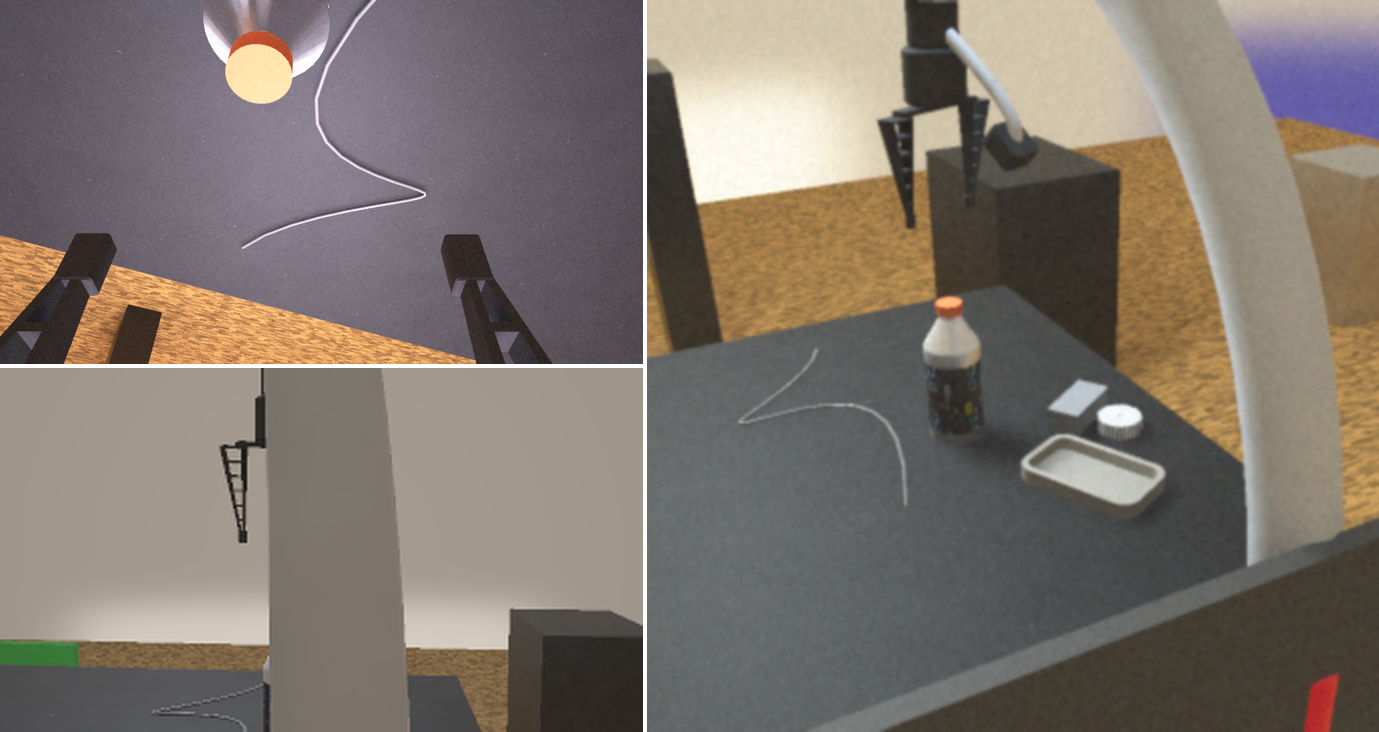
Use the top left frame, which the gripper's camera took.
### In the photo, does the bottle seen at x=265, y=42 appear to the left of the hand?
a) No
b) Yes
b

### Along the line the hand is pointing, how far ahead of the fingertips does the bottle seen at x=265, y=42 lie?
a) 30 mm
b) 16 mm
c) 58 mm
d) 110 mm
d

